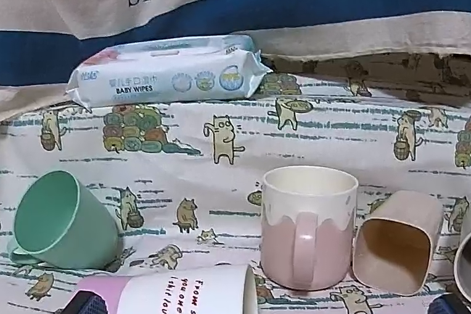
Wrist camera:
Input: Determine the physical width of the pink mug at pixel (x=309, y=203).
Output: Roughly 77 mm.
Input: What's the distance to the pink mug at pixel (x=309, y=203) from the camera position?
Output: The depth is 291 mm.
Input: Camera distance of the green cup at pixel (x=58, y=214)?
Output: Its depth is about 358 mm.
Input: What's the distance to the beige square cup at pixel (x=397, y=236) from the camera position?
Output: It's 369 mm away.
